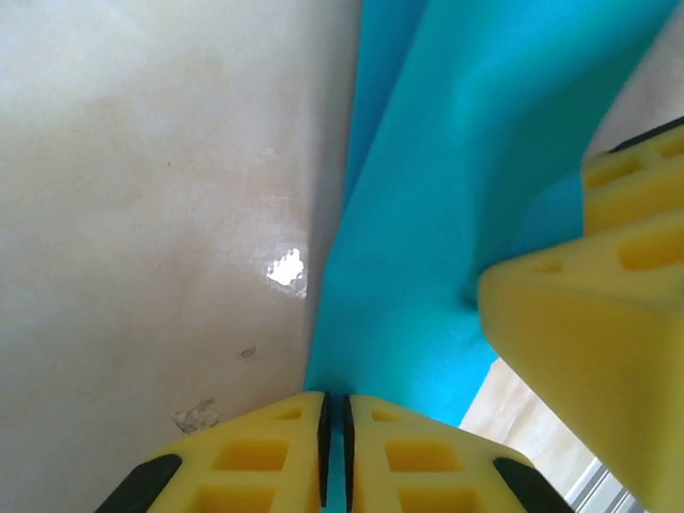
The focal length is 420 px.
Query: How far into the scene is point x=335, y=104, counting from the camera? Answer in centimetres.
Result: 8.1 cm.
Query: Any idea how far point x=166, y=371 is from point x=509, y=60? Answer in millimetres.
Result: 101 mm.
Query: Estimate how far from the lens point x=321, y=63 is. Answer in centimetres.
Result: 7.8 cm.
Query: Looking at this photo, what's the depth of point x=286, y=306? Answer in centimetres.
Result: 8.7 cm.
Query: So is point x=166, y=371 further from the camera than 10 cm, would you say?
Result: No.
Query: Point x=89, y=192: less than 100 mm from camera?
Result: Yes.
